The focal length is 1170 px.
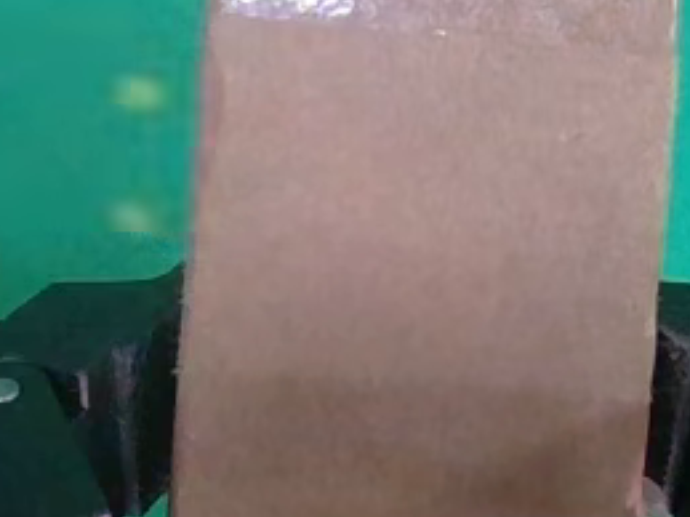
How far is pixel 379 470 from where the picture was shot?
0.123 m

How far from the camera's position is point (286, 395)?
0.399ft

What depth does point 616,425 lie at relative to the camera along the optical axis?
4.87 inches

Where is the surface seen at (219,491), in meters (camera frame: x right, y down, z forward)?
(-0.013, 0.024, 0.123)

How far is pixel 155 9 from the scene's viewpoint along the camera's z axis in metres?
0.417

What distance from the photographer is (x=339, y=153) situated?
11.9 cm

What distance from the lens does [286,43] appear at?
0.118 metres

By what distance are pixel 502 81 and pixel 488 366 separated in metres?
0.030

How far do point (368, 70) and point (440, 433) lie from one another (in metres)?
0.038

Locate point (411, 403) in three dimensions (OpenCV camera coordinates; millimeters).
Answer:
(7, 15, 122)

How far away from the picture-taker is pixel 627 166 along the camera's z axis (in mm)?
121

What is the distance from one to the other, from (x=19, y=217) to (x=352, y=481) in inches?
12.43

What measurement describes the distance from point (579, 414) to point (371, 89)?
4.0cm

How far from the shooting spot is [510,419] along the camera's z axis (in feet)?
0.403

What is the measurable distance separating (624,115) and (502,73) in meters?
0.014

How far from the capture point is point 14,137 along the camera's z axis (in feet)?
1.354

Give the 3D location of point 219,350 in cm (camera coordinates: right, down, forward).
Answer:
(-1.3, 0.9, 12.1)
